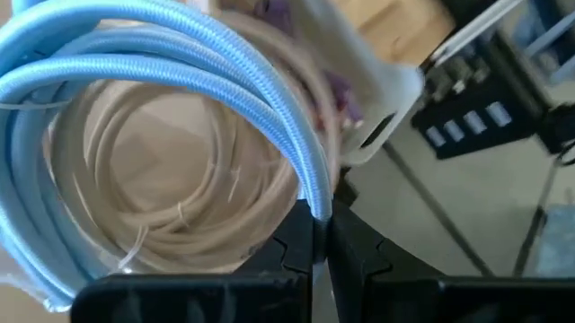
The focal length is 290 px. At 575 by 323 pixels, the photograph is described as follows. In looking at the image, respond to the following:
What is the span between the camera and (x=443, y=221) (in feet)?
5.470

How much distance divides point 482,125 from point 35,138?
0.655 meters

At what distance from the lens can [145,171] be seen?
0.767 feet

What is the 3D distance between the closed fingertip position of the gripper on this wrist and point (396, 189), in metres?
1.553

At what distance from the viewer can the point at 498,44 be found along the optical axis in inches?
19.47

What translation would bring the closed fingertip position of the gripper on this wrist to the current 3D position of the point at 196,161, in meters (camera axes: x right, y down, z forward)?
(-0.091, -0.022, 0.143)

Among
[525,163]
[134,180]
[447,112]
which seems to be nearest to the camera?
[134,180]

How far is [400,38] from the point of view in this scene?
16.32 inches

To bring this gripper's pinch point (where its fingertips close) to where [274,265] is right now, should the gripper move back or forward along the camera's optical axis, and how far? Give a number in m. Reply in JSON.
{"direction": "back", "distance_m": 0.050}

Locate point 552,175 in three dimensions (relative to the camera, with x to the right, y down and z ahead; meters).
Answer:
(2.124, 0.093, 2.329)

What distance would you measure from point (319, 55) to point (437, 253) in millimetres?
1595

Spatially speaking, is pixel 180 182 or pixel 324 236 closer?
pixel 324 236

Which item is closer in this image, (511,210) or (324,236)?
(324,236)

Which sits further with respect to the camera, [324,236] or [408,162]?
[408,162]

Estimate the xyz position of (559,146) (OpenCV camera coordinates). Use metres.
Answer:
(0.475, -0.030, 0.507)

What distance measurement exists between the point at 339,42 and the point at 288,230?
281mm

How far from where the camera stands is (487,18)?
41.7 cm

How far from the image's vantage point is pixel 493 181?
1.966m

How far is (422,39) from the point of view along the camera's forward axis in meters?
0.438

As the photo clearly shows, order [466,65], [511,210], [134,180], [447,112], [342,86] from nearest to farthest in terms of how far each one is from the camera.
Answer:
[134,180], [342,86], [466,65], [447,112], [511,210]

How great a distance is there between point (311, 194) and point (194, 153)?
18.7cm

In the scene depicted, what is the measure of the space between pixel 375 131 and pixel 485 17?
0.312 m

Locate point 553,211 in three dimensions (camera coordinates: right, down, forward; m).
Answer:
(2.061, 0.369, 2.244)

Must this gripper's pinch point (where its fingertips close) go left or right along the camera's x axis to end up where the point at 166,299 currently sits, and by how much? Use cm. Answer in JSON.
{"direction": "left", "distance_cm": 2.5}

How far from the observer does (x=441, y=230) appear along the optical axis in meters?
1.643

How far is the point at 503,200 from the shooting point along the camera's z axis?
197.7cm

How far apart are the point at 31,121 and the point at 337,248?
112 millimetres
